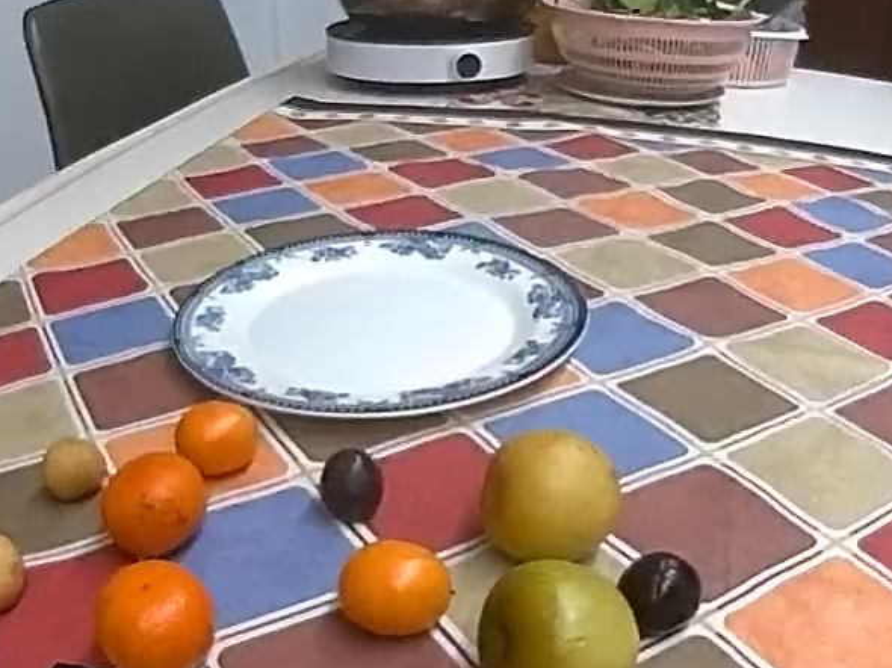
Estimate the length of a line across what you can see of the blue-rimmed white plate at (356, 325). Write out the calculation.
Actual span ~ 21.6 cm
Edge pixels: (175, 337), (587, 311)
Span in the image = sqrt((587 - 175)**2 + (337 - 311)**2) = 413 px
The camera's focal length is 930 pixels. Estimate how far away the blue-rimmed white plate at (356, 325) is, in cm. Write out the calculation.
Depth = focal length * actual span / span in the image = 930 * 21.6 / 413 = 48.6 cm
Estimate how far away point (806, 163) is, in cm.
82.5
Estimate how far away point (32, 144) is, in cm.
135.3
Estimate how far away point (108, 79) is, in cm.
102.9
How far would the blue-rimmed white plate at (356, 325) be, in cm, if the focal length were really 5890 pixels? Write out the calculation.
Depth = focal length * actual span / span in the image = 5890 * 21.6 / 413 = 308.0 cm
